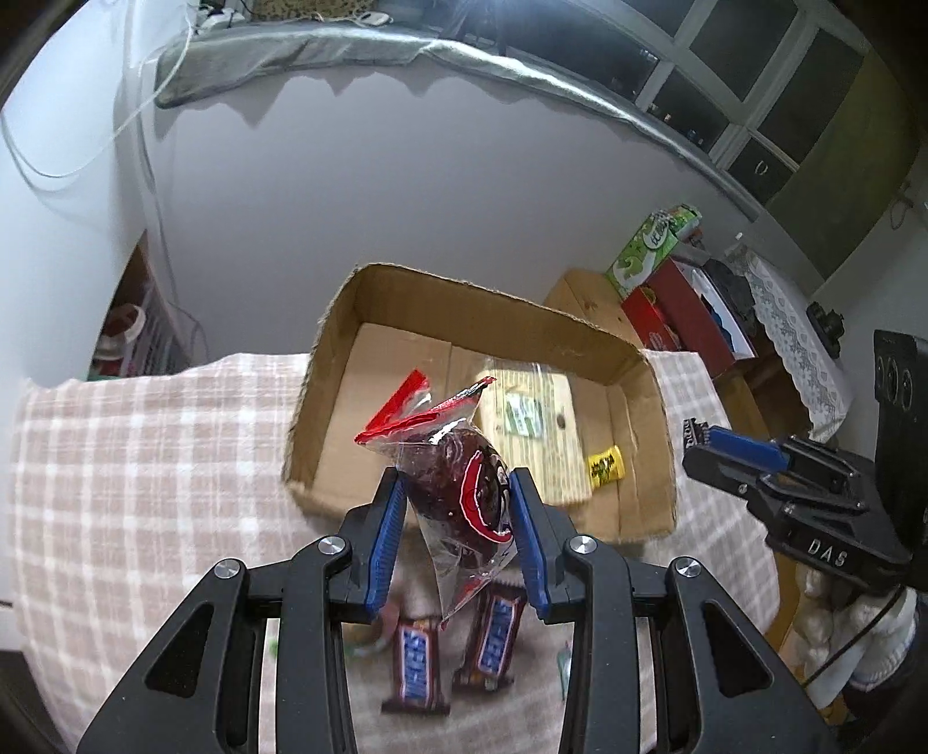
A laser rangefinder at the camera fires one pulse that strikes both the dark round snack @ (459, 480) and the green packet @ (665, 228). Does the reflection off the dark round snack @ (459, 480) come back earlier? -> Yes
Which appears later when sweeping across the photo from right to left, the dark round snack @ (459, 480) or the green packet @ (665, 228)? -> The dark round snack
If a card slides sideways across the lens and the small yellow candy @ (607, 467) is still visible after the dark round snack @ (459, 480) is hidden, which side did the card come from, right or left? -> Left
Suppose the green packet @ (665, 228) exactly fills one box and the dark round snack @ (459, 480) exactly fills another. Which box holds the green packet @ (665, 228), the smaller box or the bigger box? -> The bigger box
Moving straight at a fixed speed, which of the small yellow candy @ (607, 467) or the dark round snack @ (459, 480) would take the camera more seconds to touch? -> The small yellow candy
If your backpack had only a little room left, which would be harder to squeeze in: the dark round snack @ (459, 480) or the green packet @ (665, 228)? -> The green packet
